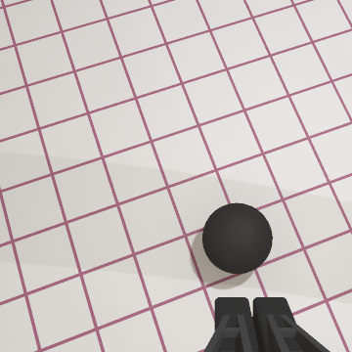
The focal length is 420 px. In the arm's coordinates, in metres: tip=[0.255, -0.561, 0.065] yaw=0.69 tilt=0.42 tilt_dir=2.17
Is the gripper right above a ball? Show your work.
Ball: pixel (237, 238)
Where the gripper would land: (216, 313)
Gap right in the picture ≈ 0.010 m
Gap up in the picture ≈ 0.041 m
Picture right, in the arm's axes = (cos(yaw), sin(yaw)) = (cos(0.69), sin(0.69)) = (0.771, 0.637)
Picture up, in the arm's axes = (-sin(yaw), cos(yaw)) = (-0.637, 0.771)
Move = gap right * picture right + gap up * picture up = 0.010 * (0.771, 0.637) + 0.041 * (-0.637, 0.771) = (-0.018, 0.038) m
Target = tip + move = (0.255, -0.561) + (-0.018, 0.038) = (0.237, -0.523) m
Distance to move = sqrt((-0.018)^2 + 0.038^2) = 0.042 m
Lined up (within 0.02 m)? 0.042 >= 0.02, so no
